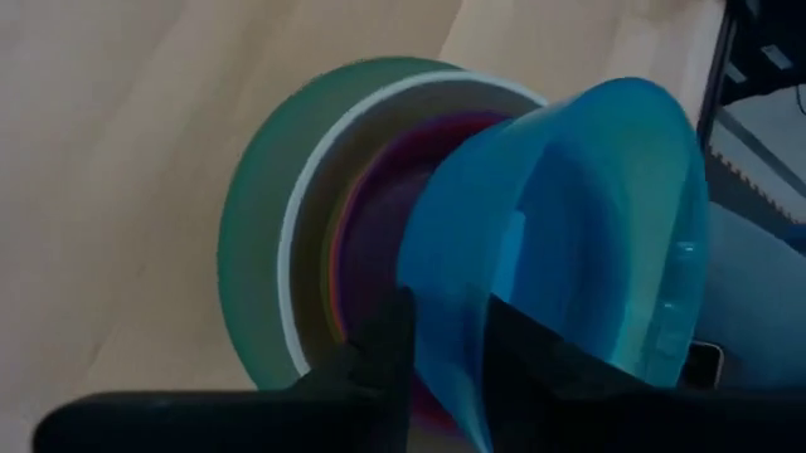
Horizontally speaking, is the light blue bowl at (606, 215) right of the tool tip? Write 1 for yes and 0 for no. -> 1
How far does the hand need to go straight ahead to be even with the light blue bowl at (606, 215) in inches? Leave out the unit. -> 1.8
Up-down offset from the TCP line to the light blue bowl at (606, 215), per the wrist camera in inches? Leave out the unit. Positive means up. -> +0.4
